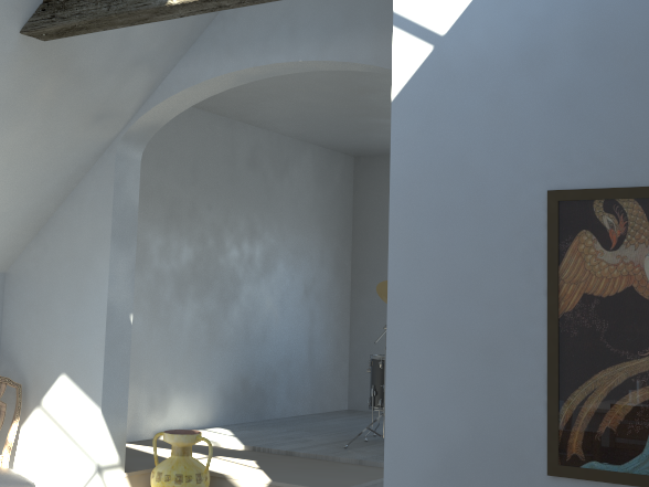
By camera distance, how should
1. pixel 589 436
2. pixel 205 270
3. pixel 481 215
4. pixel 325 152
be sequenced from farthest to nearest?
pixel 325 152
pixel 205 270
pixel 481 215
pixel 589 436

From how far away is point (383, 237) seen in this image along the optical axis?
1133 cm

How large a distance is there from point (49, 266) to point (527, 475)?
419 cm

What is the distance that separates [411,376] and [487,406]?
0.33 m

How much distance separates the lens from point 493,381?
3.80 meters

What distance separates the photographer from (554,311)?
3688 millimetres

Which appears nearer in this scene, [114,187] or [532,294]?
[532,294]

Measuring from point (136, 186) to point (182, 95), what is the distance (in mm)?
782

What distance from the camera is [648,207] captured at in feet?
11.6

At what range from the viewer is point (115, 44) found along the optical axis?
5900 mm

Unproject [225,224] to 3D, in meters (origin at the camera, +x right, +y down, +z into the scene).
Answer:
(-0.95, -0.18, 9.40)

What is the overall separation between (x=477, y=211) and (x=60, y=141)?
340 cm

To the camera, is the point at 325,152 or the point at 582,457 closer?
the point at 582,457

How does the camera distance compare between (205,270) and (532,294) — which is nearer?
(532,294)

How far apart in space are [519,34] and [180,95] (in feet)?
10.2

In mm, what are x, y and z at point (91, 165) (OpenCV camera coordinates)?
(-1615, -541, 6688)

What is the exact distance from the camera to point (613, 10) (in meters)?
3.67

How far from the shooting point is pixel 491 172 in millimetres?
3863

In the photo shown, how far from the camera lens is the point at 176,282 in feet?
28.7

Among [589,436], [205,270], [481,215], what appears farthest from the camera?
[205,270]

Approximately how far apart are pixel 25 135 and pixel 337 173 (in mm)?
5583

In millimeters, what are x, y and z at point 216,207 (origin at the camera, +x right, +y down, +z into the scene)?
(-1026, -348, 9281)

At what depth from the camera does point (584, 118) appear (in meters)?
3.69
